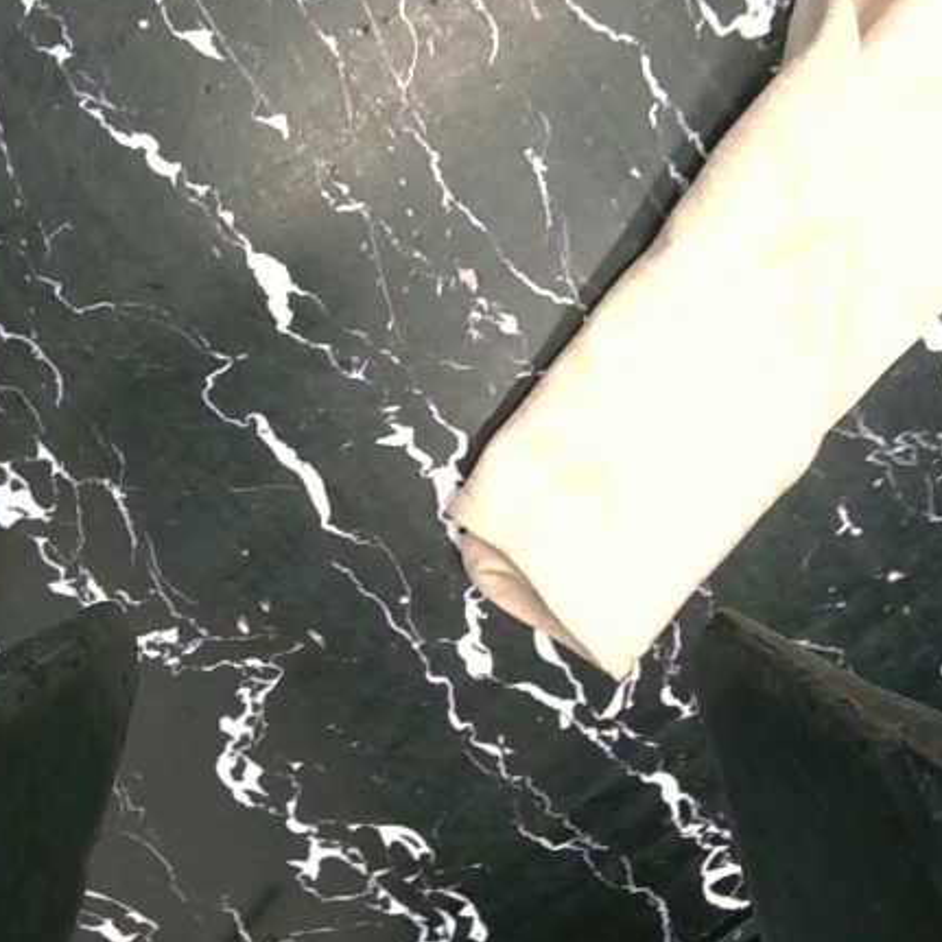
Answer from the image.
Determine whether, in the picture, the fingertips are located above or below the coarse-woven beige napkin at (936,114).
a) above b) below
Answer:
b
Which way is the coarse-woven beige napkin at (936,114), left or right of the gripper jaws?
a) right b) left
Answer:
a
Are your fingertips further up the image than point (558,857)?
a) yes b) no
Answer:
a
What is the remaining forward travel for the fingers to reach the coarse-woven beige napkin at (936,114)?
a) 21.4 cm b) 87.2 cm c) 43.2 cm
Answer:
a
